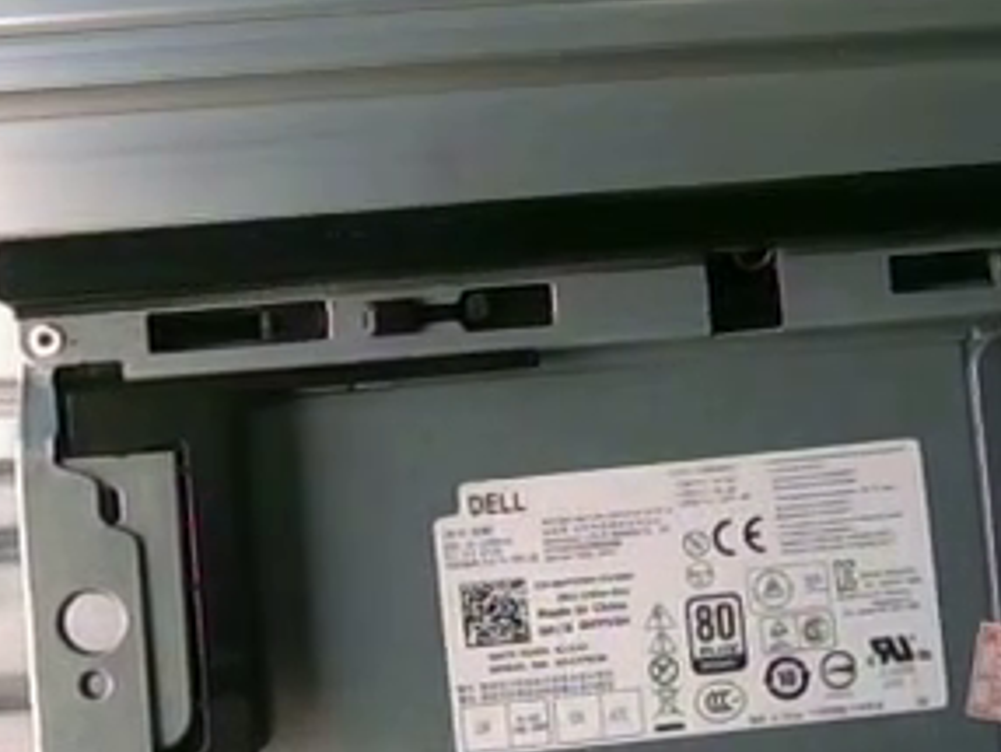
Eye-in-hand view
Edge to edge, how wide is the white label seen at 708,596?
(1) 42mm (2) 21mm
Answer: 1
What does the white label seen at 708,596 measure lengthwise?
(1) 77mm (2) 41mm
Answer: 1
